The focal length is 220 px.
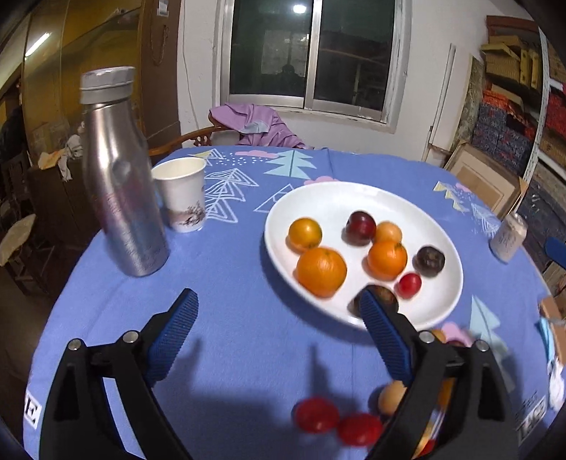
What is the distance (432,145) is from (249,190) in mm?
1512

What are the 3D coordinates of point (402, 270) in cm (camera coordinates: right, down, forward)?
(12.9, 4.3, 21.3)

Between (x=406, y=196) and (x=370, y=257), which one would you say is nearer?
(x=370, y=257)

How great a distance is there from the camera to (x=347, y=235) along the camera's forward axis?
26.8 cm

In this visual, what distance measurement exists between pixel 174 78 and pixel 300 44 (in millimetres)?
793

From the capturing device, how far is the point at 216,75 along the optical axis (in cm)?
105.7

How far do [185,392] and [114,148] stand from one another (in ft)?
0.68

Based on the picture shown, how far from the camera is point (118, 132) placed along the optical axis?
134 mm

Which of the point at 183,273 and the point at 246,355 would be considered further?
the point at 183,273

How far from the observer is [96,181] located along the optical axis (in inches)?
5.33

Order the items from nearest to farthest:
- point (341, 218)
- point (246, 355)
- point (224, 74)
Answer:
point (246, 355) < point (341, 218) < point (224, 74)

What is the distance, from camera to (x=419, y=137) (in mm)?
1234

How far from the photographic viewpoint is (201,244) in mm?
263

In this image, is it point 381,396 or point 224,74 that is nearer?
point 381,396

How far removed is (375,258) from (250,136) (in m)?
0.93

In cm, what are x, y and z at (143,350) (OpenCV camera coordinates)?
(-5.1, 4.4, 6.1)

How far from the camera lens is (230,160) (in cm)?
46.2

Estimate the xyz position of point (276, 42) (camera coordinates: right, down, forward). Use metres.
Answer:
(-0.030, -1.174, 1.014)

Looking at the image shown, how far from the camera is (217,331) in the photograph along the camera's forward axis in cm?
17.8

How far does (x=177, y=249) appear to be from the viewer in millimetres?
252

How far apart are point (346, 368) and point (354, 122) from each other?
4.576 ft

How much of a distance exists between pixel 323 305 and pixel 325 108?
1.41 m

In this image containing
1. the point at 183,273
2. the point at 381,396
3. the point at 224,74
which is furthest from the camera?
the point at 224,74
